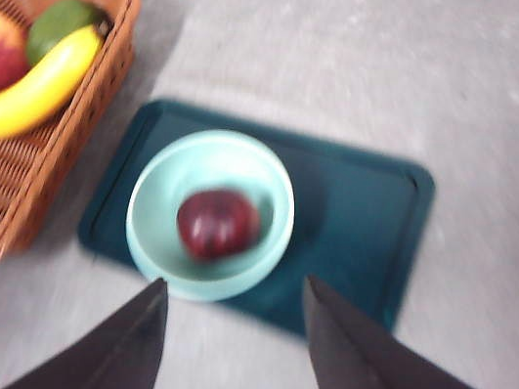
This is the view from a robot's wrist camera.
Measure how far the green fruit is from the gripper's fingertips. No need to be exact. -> around 36 centimeters
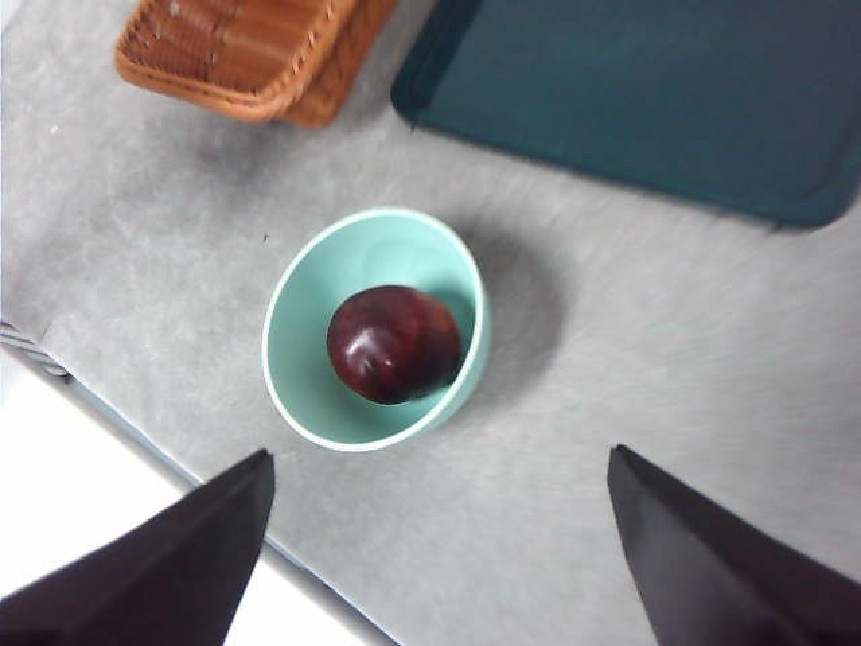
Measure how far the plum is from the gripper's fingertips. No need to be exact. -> around 16 centimeters
